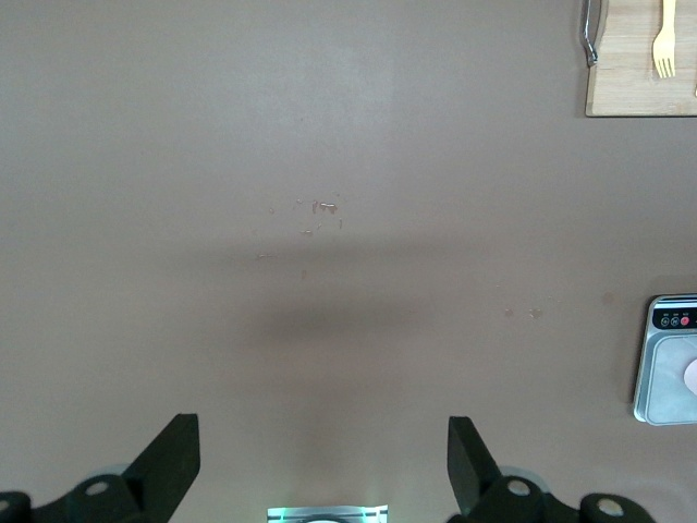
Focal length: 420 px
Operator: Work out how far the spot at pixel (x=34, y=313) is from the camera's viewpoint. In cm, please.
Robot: about 57.6cm
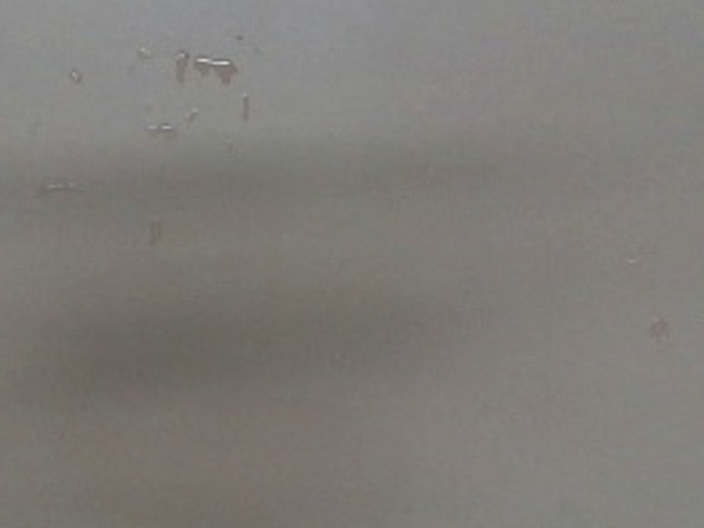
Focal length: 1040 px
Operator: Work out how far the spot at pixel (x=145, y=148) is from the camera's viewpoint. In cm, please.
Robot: about 55.7cm
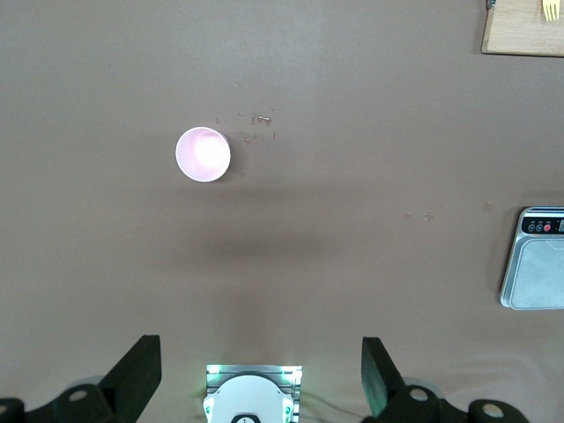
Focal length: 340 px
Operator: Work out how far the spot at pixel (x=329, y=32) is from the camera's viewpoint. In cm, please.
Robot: about 50.9cm
